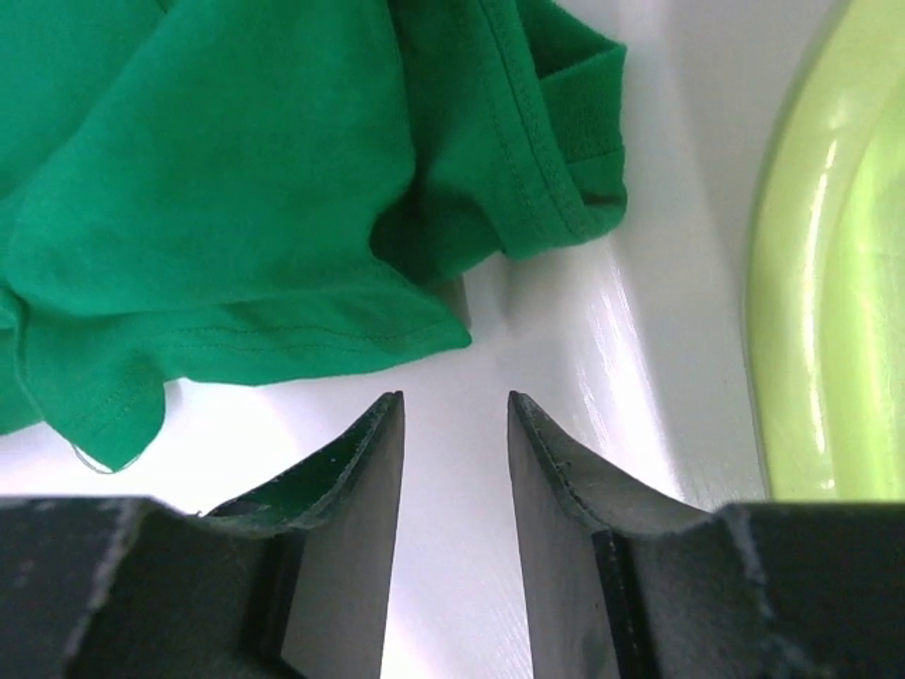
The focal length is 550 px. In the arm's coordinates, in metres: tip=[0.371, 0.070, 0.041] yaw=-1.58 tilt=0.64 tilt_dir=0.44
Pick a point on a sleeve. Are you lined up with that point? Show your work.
Sleeve: pixel (566, 128)
Where the gripper would land if lowered straight down: (489, 352)
Error right in the image ≈ 0.026 m
Error up in the image ≈ 0.069 m
Image right, in the arm's axes = (cos(yaw), sin(yaw)) = (cos(-1.58), sin(-1.58)) = (-0.009, -1.000)
Image up, in the arm's axes = (-sin(yaw), cos(yaw)) = (1.000, -0.009)
Move = error right × image right + error up × image up = 0.026 × (-0.009, -1.000) + 0.069 × (1.000, -0.009) = (0.069, -0.027) m
Target = tip + move = (0.371, 0.070) + (0.069, -0.027) = (0.440, 0.043) m
Length of the move = √(0.069² + (-0.027)²) = 0.074 m
Lined up (within 0.02 m)? 0.074 ≥ 0.02, so no
